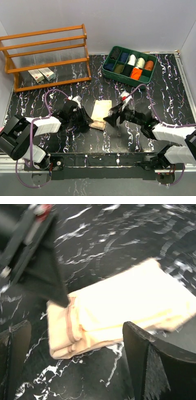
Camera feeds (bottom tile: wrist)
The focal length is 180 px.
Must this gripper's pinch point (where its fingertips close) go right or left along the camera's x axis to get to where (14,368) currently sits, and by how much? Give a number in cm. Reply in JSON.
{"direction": "left", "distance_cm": 3.3}

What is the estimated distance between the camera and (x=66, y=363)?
229 millimetres

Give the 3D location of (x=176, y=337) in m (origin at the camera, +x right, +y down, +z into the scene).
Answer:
(0.098, 0.044, 0.229)

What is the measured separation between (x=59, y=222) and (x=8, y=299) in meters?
0.184

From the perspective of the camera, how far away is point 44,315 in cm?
26.3

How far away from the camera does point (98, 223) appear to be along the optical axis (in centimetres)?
33.6

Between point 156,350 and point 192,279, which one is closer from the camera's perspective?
point 156,350

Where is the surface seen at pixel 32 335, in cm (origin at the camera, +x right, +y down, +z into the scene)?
(-9.6, 4.9, 25.1)

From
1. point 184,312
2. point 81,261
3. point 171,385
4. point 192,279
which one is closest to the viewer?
point 171,385

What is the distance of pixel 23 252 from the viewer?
0.188 m

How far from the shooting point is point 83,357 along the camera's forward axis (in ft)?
0.753

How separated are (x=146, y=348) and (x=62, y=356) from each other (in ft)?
0.528

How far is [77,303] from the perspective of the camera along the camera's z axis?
0.824ft

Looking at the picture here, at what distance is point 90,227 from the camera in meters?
0.334

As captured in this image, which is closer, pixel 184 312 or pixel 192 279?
pixel 184 312

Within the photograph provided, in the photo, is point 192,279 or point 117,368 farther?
point 192,279

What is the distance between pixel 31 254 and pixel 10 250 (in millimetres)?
23

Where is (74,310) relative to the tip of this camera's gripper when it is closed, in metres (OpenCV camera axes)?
(-0.014, -0.007, 0.096)

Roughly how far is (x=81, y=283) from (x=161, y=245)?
144mm

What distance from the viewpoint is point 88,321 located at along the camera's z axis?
0.239m

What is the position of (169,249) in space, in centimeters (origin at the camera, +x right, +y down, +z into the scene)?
(11.3, -8.4, 29.0)

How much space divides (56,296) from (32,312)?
62 millimetres

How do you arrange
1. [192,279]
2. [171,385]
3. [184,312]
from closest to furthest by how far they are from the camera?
[171,385], [184,312], [192,279]

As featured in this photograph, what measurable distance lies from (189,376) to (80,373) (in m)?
0.186

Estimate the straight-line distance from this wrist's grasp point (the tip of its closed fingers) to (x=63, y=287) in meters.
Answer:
0.099

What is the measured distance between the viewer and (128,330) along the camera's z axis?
0.414 ft

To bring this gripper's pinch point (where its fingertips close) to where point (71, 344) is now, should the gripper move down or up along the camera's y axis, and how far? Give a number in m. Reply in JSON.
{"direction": "down", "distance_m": 0.035}
